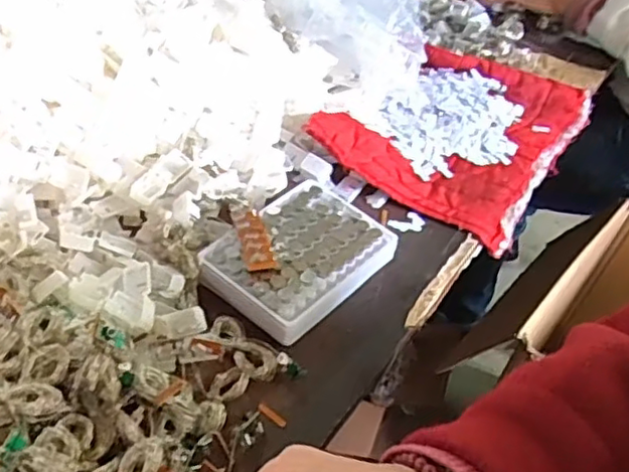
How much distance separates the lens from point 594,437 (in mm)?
264

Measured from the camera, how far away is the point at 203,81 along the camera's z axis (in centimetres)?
57.2

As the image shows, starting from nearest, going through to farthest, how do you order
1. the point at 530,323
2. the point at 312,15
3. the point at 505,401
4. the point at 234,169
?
the point at 505,401
the point at 234,169
the point at 312,15
the point at 530,323

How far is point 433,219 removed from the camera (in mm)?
583

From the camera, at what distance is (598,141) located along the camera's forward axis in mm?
993

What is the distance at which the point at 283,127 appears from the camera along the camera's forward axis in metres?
0.608

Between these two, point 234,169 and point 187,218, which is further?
point 234,169

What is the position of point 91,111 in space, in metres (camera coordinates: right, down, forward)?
(-0.178, -0.099, 0.519)

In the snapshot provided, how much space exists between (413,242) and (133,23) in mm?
305

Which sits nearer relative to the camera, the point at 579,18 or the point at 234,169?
the point at 234,169

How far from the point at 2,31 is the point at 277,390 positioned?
34.8 centimetres

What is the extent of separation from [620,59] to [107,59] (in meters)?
0.610

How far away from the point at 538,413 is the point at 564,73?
62.6cm

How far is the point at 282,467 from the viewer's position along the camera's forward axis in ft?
0.841

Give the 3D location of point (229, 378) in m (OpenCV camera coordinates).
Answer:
(-0.057, 0.096, 0.435)

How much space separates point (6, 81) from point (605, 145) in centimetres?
82.2

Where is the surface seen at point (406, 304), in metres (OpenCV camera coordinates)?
(0.071, 0.054, 0.513)

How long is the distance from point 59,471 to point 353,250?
0.261 meters

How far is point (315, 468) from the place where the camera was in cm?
25.2

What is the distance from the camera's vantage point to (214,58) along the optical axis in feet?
1.897

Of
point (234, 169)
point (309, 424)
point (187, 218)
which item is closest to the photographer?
point (309, 424)

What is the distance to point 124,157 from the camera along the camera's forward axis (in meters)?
0.530

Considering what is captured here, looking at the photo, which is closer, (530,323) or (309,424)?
(309,424)
